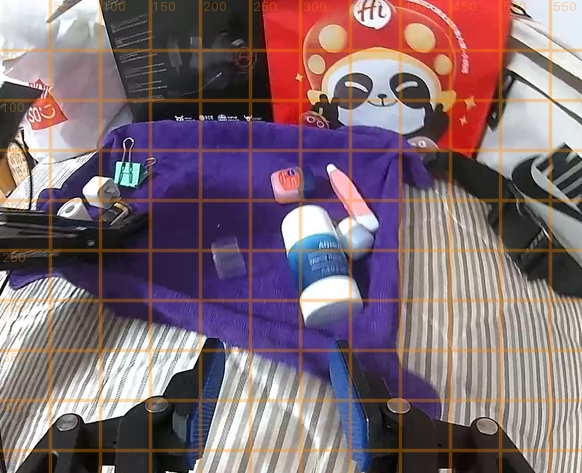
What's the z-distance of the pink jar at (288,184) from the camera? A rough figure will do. 25 cm
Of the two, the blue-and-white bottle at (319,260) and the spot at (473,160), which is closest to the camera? The blue-and-white bottle at (319,260)
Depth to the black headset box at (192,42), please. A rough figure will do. 28 cm
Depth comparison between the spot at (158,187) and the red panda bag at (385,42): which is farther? The spot at (158,187)
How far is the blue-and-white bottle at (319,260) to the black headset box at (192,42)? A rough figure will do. 29 cm
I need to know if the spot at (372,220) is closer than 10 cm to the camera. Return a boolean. False
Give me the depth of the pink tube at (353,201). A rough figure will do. 24 cm
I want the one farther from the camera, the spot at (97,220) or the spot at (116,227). The spot at (97,220)
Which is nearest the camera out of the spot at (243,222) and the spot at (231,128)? The spot at (243,222)
